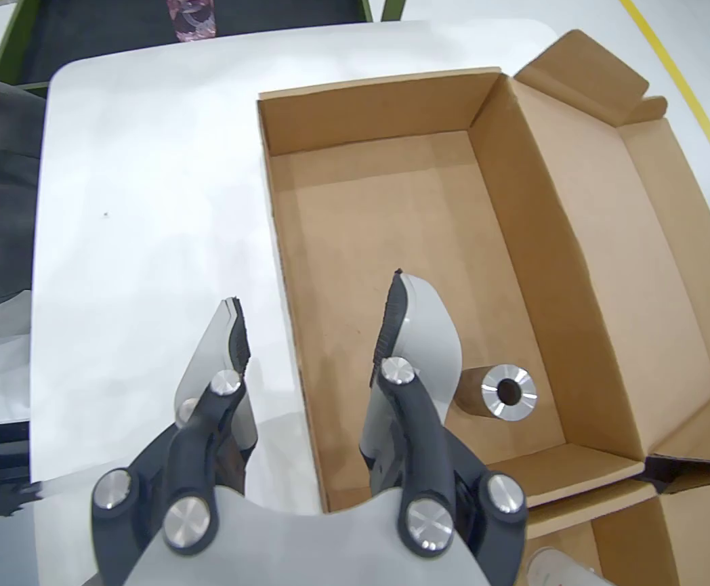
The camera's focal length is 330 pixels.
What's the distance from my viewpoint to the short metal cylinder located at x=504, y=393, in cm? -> The short metal cylinder located at x=504, y=393 sits about 23.7 cm away.
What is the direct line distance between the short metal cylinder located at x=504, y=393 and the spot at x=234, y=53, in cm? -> It's about 42.1 cm.
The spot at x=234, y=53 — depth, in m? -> Looks like 0.337 m.
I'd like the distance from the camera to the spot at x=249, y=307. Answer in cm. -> Roughly 27.2 cm.
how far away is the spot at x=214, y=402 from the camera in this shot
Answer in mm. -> About 79 mm from the camera.
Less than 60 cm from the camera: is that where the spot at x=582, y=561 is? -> Yes
